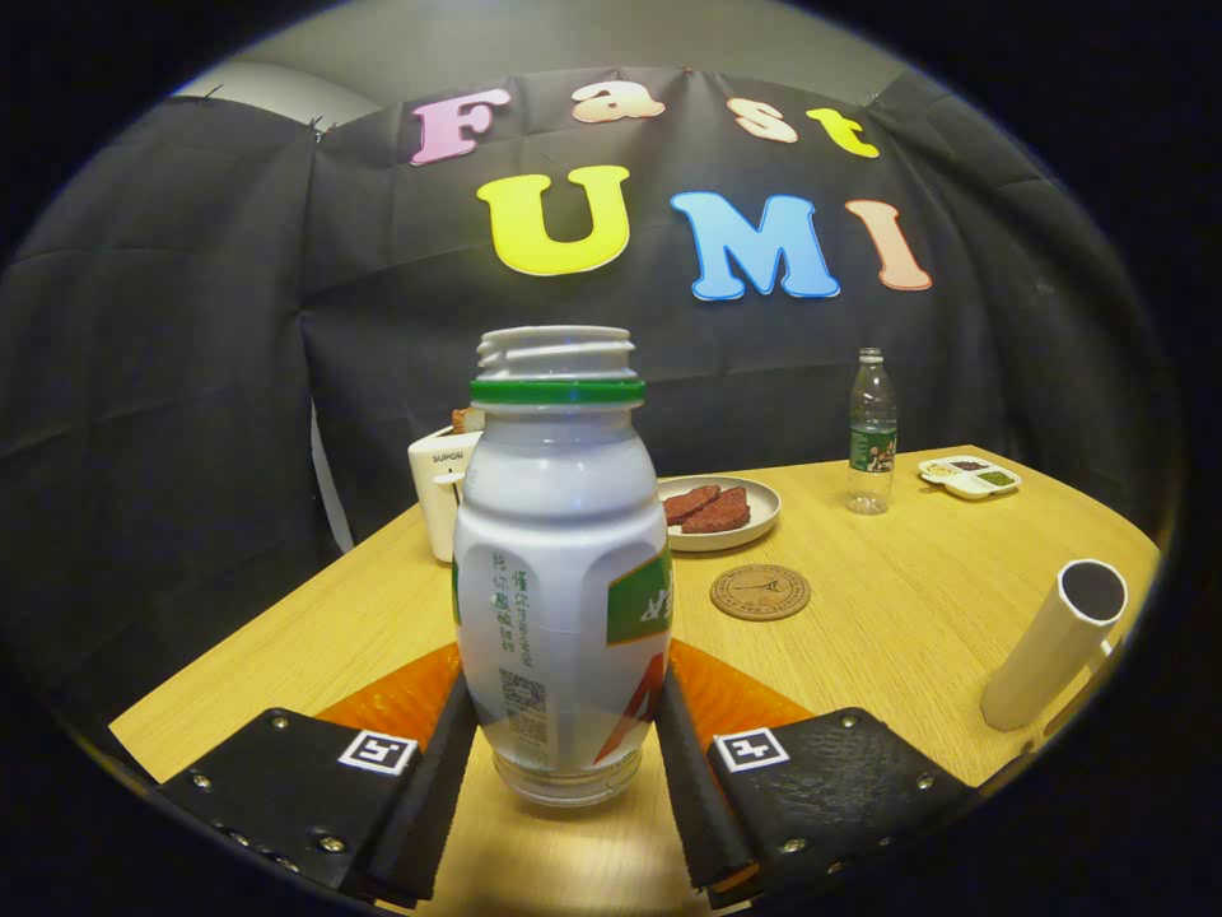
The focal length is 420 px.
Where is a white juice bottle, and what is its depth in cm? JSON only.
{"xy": [560, 559], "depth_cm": 7.8}
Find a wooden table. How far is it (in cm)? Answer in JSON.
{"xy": [890, 637], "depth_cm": 21.0}
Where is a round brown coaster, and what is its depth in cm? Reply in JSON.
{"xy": [759, 591], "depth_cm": 30.7}
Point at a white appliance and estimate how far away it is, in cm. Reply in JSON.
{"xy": [439, 492], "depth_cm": 40.3}
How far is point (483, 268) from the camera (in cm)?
68.7
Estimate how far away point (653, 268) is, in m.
0.687
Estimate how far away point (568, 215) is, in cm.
66.4
